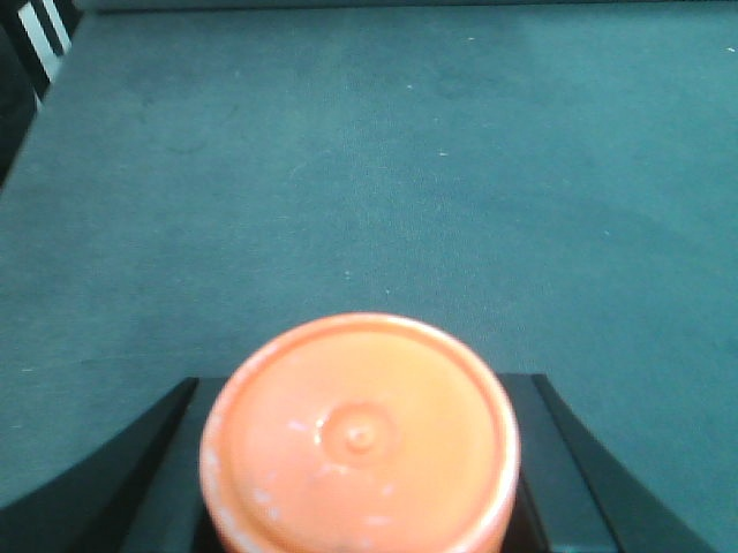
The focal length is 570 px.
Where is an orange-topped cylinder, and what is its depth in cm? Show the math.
Location: (362, 434)
Edge pixels: (204, 433), (517, 433)
Span in pixels = 517 − 204 = 313 px
Physical span ≈ 4.6 cm
Depth = focal length × physical span / span in pixels = 570 × 4.6 / 313 = 8.4 cm
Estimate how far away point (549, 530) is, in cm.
7.5
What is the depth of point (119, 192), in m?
0.55
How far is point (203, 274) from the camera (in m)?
0.49
